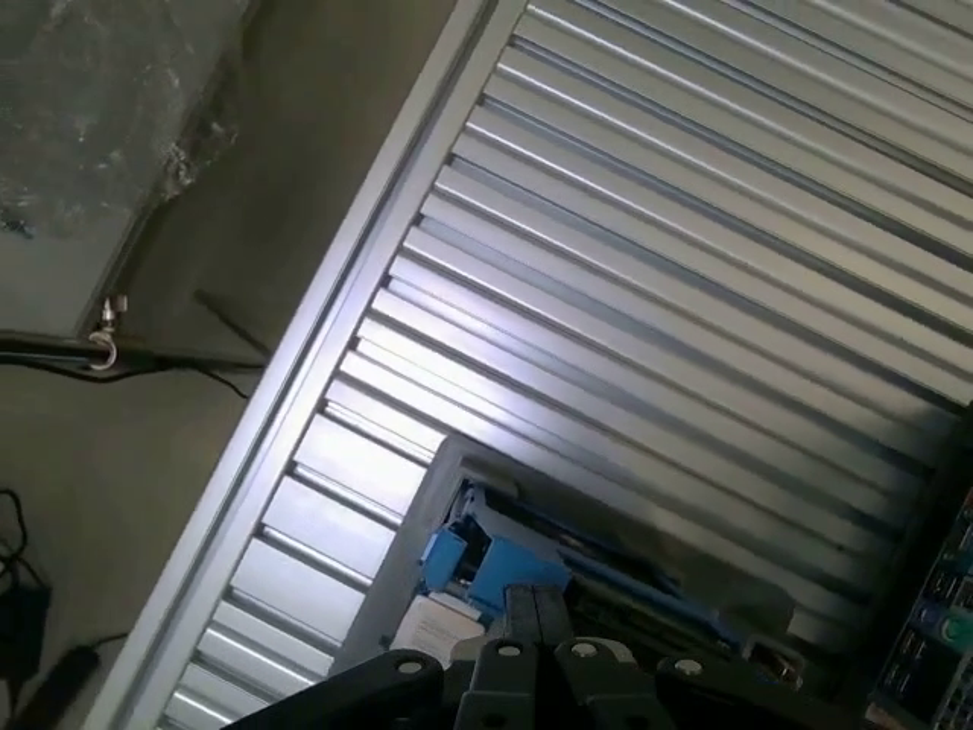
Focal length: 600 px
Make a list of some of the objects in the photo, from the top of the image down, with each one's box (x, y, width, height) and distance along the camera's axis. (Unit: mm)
- clear plastic bag: [0, 0, 246, 239]; 994 mm
- blue plastic part: [421, 528, 46, 64]; 176 mm
- blue plastic part: [468, 537, 102, 80]; 177 mm
- black power adapter: [5, 646, 97, 84]; 1160 mm

